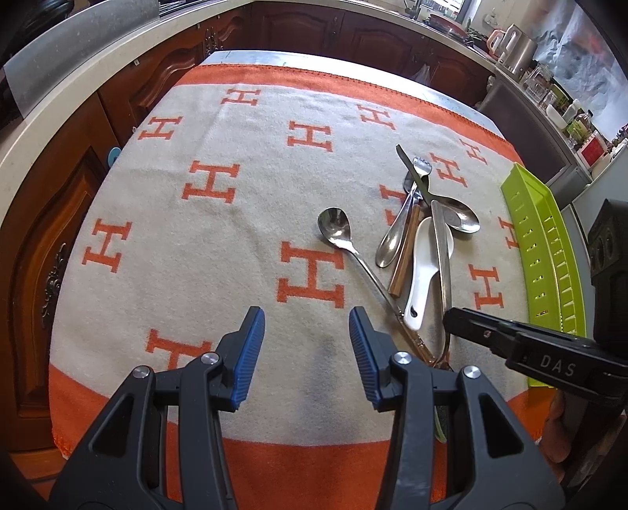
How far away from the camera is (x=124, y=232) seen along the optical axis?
0.516 ft

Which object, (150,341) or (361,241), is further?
(361,241)

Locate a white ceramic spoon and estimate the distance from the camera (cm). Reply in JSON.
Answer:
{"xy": [424, 267], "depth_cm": 17.2}

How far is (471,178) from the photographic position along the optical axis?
256mm

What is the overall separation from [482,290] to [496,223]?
4.23 inches

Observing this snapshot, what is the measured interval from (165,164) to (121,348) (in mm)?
167

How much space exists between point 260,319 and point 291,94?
0.282 metres

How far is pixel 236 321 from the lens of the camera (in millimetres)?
145

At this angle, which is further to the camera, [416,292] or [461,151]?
[461,151]

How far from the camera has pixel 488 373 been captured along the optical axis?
0.147 meters

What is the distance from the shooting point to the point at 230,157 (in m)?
0.205

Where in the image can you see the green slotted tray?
(530, 235)

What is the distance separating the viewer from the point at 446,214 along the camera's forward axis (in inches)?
8.26

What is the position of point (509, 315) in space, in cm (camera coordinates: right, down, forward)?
(20.9, 7.2, 17.6)

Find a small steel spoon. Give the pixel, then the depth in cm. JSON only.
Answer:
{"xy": [336, 228], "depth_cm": 17.7}

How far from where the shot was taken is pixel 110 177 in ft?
0.583

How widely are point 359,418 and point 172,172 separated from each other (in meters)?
0.248

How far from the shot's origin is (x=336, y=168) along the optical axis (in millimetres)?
217

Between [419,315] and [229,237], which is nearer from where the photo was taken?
[419,315]

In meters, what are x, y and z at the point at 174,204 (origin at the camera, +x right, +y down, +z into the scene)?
(-0.109, -0.034, 0.175)
